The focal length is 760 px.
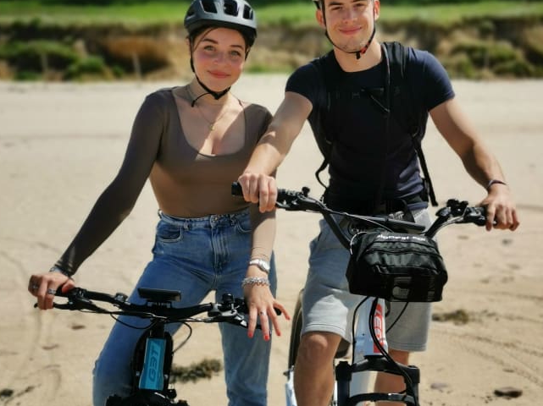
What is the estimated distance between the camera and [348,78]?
3.27m

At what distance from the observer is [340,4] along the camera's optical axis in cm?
321

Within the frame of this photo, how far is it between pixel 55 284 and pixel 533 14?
4052 centimetres

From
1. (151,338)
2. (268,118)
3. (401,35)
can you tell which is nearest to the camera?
(151,338)

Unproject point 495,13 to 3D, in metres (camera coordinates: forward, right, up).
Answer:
(39.84, 11.76, 9.96)

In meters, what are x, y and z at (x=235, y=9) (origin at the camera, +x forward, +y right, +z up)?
(3.23, -0.15, 0.82)

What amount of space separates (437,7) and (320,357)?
151 ft

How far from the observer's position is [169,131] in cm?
315

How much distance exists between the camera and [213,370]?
5.16 m

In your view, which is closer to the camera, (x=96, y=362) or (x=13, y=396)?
(x=96, y=362)

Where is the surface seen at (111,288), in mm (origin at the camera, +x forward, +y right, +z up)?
(6918, -1436, -765)

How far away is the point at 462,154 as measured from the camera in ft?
10.8

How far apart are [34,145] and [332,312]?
40.5 ft

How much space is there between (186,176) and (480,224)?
1193 mm

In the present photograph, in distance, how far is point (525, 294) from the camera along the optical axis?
21.7 ft

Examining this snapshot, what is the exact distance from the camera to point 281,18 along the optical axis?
130 ft

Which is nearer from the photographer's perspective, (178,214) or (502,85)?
(178,214)

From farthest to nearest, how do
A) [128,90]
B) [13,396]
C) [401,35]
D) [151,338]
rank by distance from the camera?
[401,35] → [128,90] → [13,396] → [151,338]

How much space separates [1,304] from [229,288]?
13.1ft

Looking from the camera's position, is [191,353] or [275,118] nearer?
[275,118]

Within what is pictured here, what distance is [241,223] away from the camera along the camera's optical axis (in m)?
3.21

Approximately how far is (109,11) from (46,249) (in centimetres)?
4176

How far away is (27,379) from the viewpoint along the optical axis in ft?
16.7
